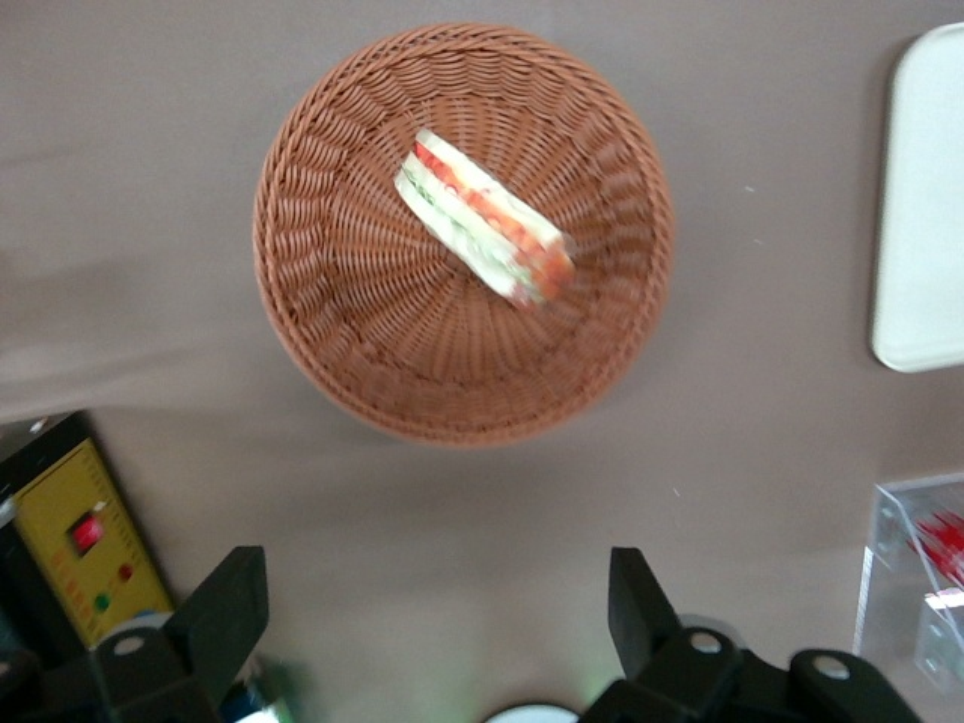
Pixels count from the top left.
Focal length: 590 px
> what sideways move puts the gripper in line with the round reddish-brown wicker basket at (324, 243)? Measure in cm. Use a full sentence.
The left/right displacement of the round reddish-brown wicker basket at (324, 243) relative to the tool tip is 11.0 centimetres to the left.
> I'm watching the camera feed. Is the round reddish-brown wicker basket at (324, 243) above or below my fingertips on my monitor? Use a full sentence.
In the frame, the round reddish-brown wicker basket at (324, 243) is above the fingertips.
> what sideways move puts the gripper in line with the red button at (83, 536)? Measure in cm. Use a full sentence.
The left/right displacement of the red button at (83, 536) relative to the tool tip is 30.3 centimetres to the left.
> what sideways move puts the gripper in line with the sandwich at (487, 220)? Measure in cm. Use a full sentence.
The left/right displacement of the sandwich at (487, 220) relative to the tool tip is 1.4 centimetres to the right.
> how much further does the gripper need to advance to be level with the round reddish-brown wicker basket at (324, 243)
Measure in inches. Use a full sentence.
Along where the gripper points, the separation between its tips and the round reddish-brown wicker basket at (324, 243) is 12.0 inches.
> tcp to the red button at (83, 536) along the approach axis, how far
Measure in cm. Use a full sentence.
Counting only the direction the gripper points, the red button at (83, 536) is ahead of the jaw tips by 27.8 centimetres.
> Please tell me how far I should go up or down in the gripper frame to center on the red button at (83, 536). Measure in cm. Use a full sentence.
In the end effector's frame, the vertical correction needed to align with the red button at (83, 536) is 12.7 centimetres down.
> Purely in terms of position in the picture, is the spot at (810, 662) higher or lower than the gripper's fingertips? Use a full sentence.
The spot at (810, 662) is lower in the picture.
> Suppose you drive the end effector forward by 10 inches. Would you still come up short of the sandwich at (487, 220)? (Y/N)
N
